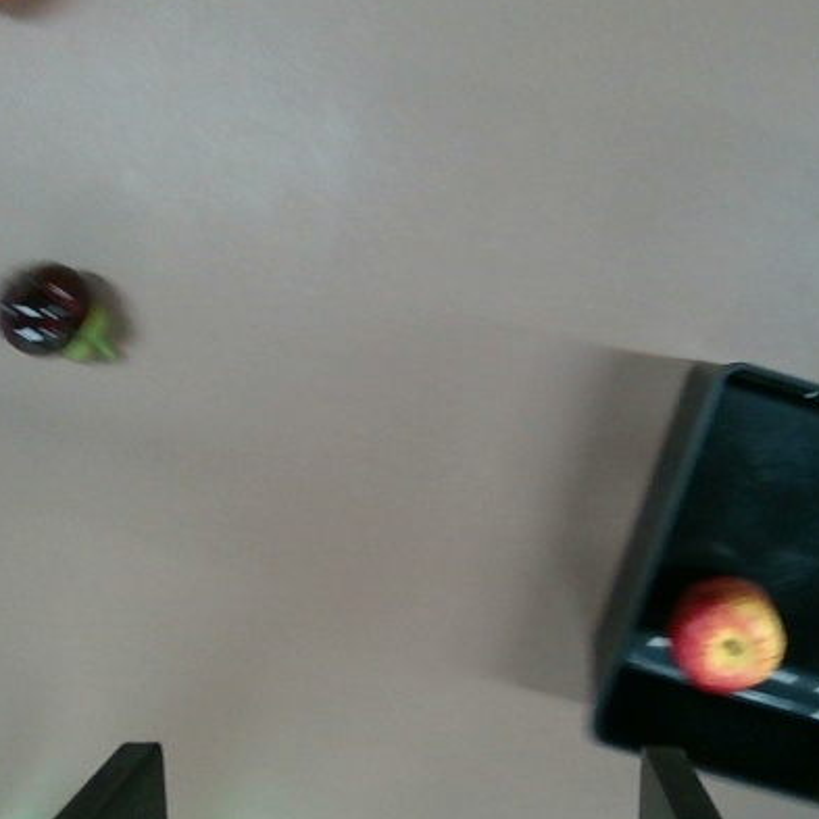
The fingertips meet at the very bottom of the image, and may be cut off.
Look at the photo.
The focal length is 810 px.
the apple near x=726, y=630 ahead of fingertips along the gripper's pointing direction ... 33.1 centimeters
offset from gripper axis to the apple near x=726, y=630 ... right 17.9 centimeters; down 5.7 centimeters
